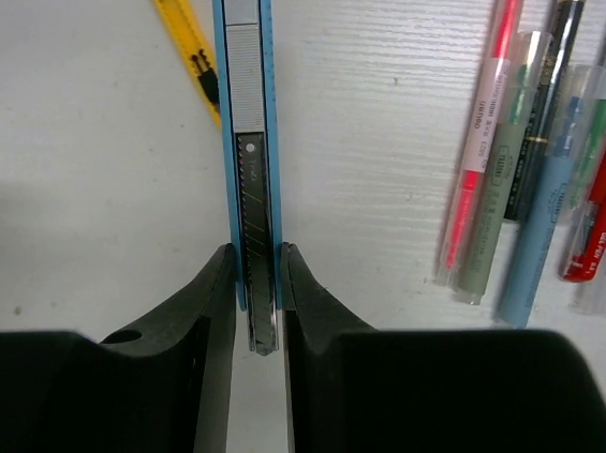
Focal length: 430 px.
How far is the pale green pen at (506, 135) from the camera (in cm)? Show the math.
Actual size ≈ 12.2 cm
Edges: (464, 301), (534, 31)
Size in the image = √((534 − 464)² + (301 − 31)²) = 279 px
Depth = focal length × actual size / size in the image = 430 × 12.2 / 279 = 18.8 cm
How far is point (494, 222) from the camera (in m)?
0.18
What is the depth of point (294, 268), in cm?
11.7
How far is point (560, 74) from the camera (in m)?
0.17
